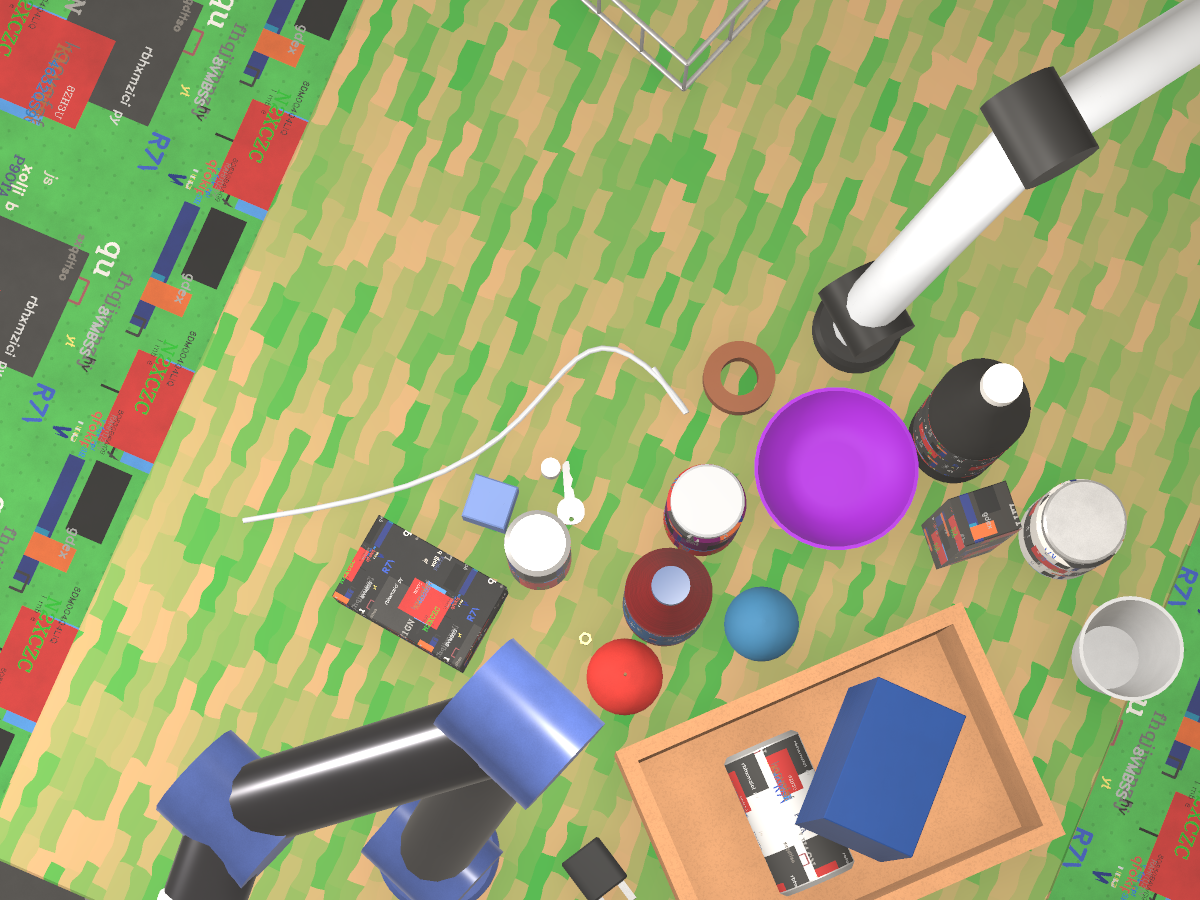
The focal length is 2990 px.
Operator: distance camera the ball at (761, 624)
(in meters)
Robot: approximately 2.44 meters
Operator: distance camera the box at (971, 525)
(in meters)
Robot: approximately 2.32 meters
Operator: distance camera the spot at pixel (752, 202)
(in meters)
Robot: approximately 2.55 meters
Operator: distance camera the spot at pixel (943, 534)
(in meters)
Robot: approximately 2.40 meters
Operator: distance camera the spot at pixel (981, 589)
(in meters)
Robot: approximately 2.50 meters
